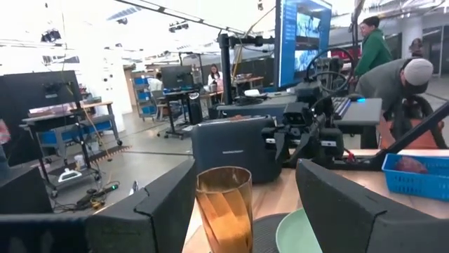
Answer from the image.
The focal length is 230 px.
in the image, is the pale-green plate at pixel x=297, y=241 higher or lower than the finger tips lower
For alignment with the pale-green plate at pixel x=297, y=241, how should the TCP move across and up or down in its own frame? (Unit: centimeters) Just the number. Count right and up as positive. (11.2, -26.3)
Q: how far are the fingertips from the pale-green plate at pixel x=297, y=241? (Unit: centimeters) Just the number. 35.3
